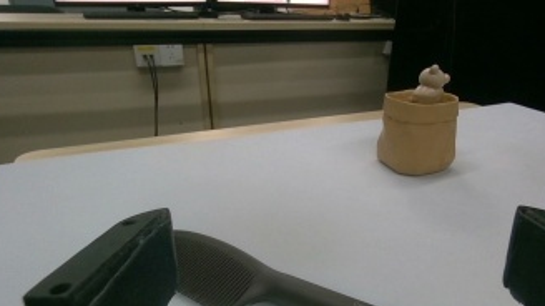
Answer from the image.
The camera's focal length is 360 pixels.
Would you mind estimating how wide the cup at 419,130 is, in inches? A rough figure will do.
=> 3in
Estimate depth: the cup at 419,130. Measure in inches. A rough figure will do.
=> Looks like 14in.
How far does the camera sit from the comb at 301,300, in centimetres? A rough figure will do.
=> The camera is 21cm from the comb at 301,300.
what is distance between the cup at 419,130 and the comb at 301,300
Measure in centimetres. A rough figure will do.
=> Best guess: 23cm.
